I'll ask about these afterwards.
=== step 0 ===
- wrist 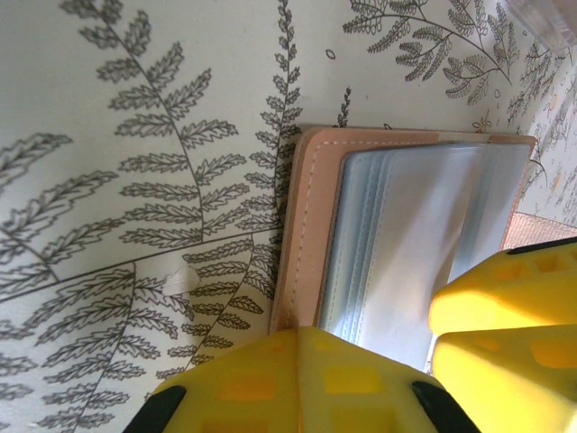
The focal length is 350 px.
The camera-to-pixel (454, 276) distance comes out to 0.145 m.
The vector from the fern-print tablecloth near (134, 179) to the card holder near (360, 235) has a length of 0.056 m.
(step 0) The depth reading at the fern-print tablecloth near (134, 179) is 0.057 m.
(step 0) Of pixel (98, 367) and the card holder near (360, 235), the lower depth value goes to pixel (98, 367).
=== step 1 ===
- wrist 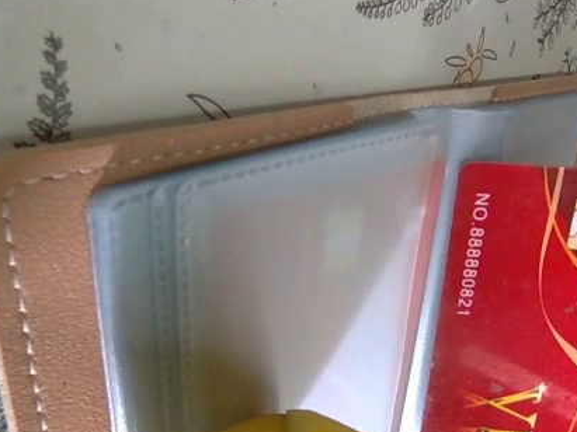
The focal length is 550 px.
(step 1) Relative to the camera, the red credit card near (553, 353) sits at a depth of 0.113 m.
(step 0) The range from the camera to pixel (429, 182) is 0.106 m.
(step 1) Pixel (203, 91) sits 0.075 m from the camera.
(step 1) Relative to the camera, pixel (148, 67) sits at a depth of 0.069 m.
